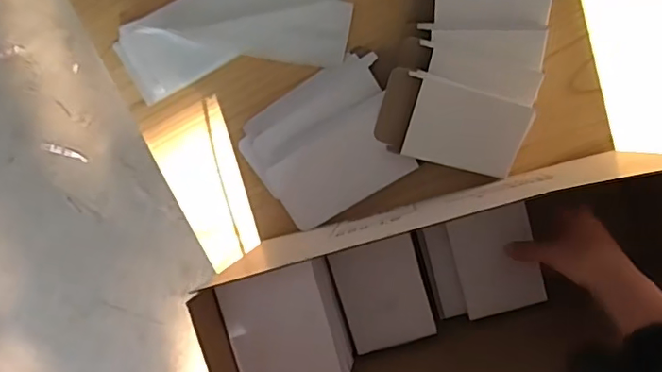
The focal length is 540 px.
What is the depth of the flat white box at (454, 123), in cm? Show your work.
Edges: (382, 103), (520, 148)
Actual size ≈ 15.7 cm
Size in the image = √((520 − 382)² + (148 − 103)²) = 145 px
Distance from the camera = focal length × actual size / size in the image = 540 × 15.7 / 145 = 58.5 cm
